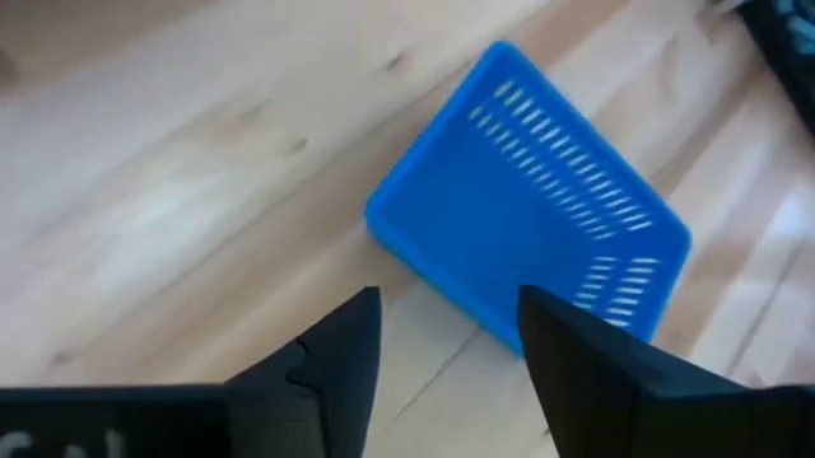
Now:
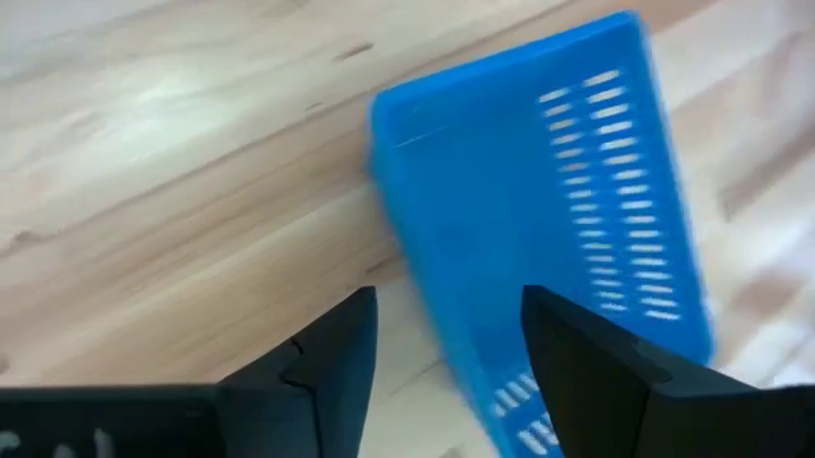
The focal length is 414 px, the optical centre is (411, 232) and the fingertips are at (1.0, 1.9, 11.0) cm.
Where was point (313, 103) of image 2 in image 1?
[275, 194]
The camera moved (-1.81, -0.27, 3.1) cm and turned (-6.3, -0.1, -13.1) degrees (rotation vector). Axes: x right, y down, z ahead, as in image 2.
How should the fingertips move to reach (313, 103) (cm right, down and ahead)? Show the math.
Same point in image 1: (275, 194)
Lens distortion: small
With the camera's turn undone = (275, 194) rotated by (6.3, 0.1, 13.1) degrees = (291, 117)
Parallax in x = 291 − 313 = -22 px
Pixels from centre = 291 − 411 = -120 px
Depth = (focal length × move right − pixels from centre × move ahead) ÷ parallax = (414 × (-1.81) − (-120) × 3.1) ÷ (-22) = (-749.34 − (-372)) ÷ (-22) = -377.34 ÷ (-22) = 17.2 cm
Right of the camera = (x − centre x) × depth ÷ focal length = (313 − 411) × 17.2 ÷ 414 = -4.1 cm
Down from the camera = (y − centre y) × depth ÷ focal length = (103 − 232) × 17.2 ÷ 414 = -5.4 cm
Offset = (right, down, depth) − fingertips = (-4.1, -5.4, 17.2) − (1.0, 1.9, 11.0) = (-5.1, -7.3, 6.2) cm
Between the fingers? no
